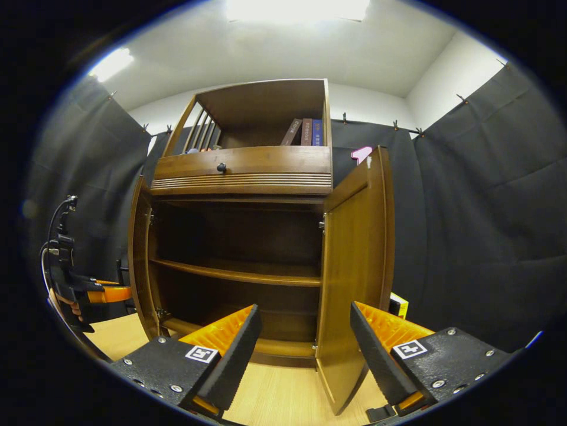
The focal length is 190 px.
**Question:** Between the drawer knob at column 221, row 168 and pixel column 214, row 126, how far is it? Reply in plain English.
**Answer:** The Euclidean distance from pixel column 214, row 126 to the drawer knob at column 221, row 168 measures 69.2 centimetres.

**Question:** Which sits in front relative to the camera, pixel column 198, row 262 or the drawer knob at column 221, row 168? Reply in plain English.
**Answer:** Measured from the camera, the closer of pixel column 198, row 262 and the drawer knob at column 221, row 168 is the drawer knob at column 221, row 168.

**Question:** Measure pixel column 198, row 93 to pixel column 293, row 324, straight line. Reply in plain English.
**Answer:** Straight-line distance, pixel column 198, row 93 to pixel column 293, row 324: 128.5 centimetres.

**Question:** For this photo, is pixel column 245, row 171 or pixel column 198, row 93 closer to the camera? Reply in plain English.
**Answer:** In the comparison between pixel column 245, row 171 and pixel column 198, row 93, the closer to the camera is pixel column 245, row 171.

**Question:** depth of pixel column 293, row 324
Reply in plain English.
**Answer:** As far as I can tell, pixel column 293, row 324 is 65.6 centimetres from the camera.

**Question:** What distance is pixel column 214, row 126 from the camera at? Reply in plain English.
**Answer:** From where the picture was taken, pixel column 214, row 126 is about 97.2 centimetres away.

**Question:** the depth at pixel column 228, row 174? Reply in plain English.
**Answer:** Pixel column 228, row 174 has a depth from the camera of 51.6 centimetres.

